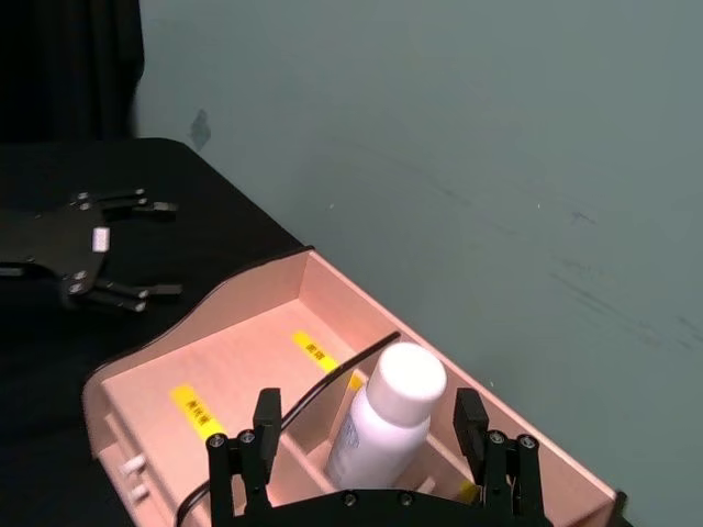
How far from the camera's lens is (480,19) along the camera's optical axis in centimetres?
38.6

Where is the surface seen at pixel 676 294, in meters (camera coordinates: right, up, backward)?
(0.258, -0.024, -0.337)

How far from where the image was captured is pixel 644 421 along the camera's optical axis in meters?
0.375

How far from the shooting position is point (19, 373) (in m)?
0.360

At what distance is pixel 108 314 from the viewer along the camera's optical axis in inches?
17.14

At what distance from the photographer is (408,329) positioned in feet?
1.065

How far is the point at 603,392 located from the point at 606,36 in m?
0.301

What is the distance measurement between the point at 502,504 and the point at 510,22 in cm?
38.5

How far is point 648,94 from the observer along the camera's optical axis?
0.316m

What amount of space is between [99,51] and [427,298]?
0.761 metres

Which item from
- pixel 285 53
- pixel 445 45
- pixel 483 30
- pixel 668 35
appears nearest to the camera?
pixel 668 35

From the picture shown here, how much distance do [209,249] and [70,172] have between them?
10.36 inches

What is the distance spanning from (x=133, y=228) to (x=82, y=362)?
22.8 centimetres

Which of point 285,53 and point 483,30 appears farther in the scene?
point 285,53

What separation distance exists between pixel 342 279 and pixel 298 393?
0.096 metres

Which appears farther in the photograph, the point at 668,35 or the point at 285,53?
the point at 285,53

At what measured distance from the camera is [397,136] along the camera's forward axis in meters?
0.481

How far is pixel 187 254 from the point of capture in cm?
55.1

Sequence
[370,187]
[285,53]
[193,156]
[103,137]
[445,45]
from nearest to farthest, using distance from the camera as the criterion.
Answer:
[445,45] < [370,187] < [285,53] < [193,156] < [103,137]

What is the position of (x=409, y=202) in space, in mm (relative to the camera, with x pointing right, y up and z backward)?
(69, 70, -492)

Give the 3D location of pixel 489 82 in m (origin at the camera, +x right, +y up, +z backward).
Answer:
(0.130, 0.167, -0.395)

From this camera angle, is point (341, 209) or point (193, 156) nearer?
point (341, 209)

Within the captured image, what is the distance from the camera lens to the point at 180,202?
64.4cm
